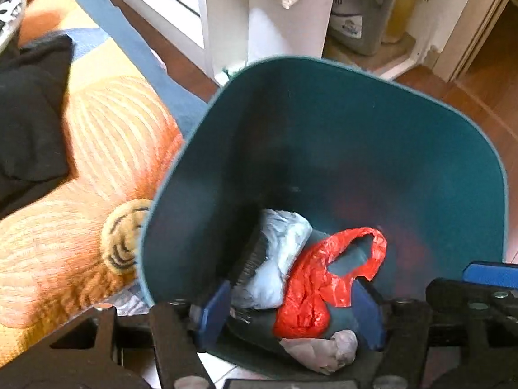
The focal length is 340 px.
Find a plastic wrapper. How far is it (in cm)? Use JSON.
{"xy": [258, 287], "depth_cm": 38.4}
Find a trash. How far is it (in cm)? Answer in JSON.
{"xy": [303, 316], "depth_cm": 38.5}
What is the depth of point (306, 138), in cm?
33.9
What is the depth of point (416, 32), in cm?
85.8
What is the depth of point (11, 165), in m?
0.225
